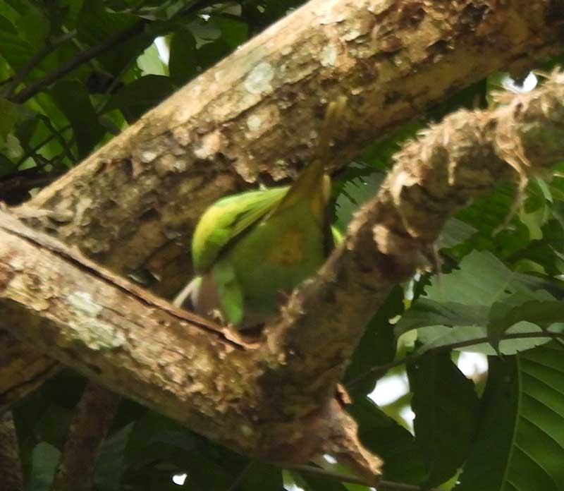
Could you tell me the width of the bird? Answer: 88 mm.
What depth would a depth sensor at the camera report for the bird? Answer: 990 mm.
